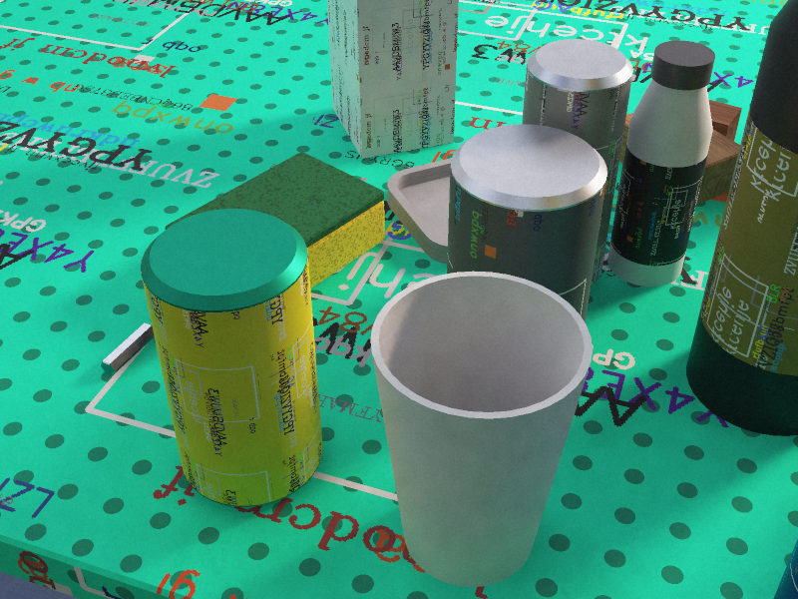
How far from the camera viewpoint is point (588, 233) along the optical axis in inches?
18.26

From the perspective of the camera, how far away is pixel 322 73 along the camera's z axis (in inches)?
30.67

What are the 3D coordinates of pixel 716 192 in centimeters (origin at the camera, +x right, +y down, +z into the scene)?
(20.4, -6.9, 63.6)

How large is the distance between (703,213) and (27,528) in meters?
0.43

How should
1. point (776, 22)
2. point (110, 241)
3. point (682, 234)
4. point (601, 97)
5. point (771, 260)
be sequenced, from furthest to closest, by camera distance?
point (110, 241) > point (682, 234) > point (601, 97) > point (771, 260) > point (776, 22)

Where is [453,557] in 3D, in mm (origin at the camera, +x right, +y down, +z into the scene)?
(22, 104, 399)

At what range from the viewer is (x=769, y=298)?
0.43 metres

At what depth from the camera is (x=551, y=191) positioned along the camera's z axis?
1.463 ft

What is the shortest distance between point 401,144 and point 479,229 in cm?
23.6

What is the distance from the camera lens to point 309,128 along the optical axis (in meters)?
0.71

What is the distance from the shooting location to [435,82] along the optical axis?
66.0cm

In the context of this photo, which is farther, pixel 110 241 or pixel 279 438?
pixel 110 241

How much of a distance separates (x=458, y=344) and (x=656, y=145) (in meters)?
0.18

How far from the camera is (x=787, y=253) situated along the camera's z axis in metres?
0.42

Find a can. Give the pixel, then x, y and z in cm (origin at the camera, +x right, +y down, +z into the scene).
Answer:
[236, 352], at (-6.3, 2.1, 38.4)

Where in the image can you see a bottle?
[663,167]

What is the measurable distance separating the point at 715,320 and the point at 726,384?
3.3 centimetres

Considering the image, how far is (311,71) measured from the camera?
2.565 ft

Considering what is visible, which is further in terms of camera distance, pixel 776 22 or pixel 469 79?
pixel 469 79
